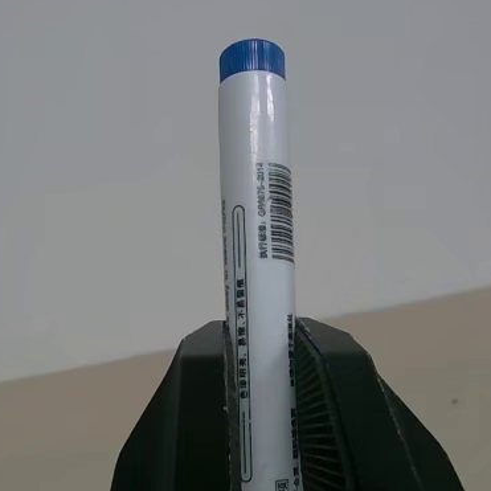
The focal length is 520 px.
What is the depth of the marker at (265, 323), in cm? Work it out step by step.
True size ≈ 1.2 cm
Opposite edges: (226, 325), (293, 322)
Size in pixels = √((293 - 226)² + (325 - 322)²) = 67 px
Depth = focal length × true size / size in pixels = 520 × 1.2 / 67 = 9.3 cm
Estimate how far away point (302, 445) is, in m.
0.080
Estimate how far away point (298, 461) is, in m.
0.090
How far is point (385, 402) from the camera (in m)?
0.069
